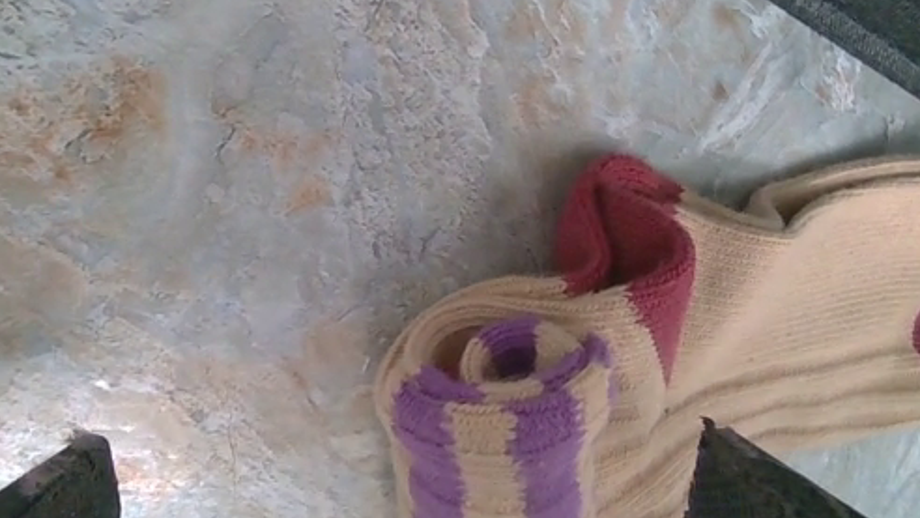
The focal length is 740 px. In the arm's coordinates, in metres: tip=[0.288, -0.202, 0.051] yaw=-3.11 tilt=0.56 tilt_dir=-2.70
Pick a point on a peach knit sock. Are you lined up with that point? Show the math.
Peach knit sock: at (821, 316)
Spot straight below the gripper: (279, 348)
Gap right in the picture ≈ 0.146 m
Gap up in the picture ≈ -0.021 m (as if seen from straight overhead; perspective puts the point's pixel above the landing spot)
Picture right, in the arm's axes = (cos(yaw), sin(yaw)) = (cos(-3.11), sin(-3.11)) = (-1.000, -0.032)
Picture up, in the arm's axes = (-sin(yaw), cos(yaw)) = (0.032, -1.000)
Move = gap right × picture right + gap up × picture up = 0.146 × (-1.000, -0.032) + (-0.021) × (0.032, -1.000) = (-0.147, 0.016) m
New position = tip + move = (0.288, -0.202) + (-0.147, 0.016) = (0.141, -0.186) m
Distance to move = √((-0.147)² + 0.016²) = 0.148 m
Lined up (within 0.02 m)? 0.148 ≥ 0.02, so no
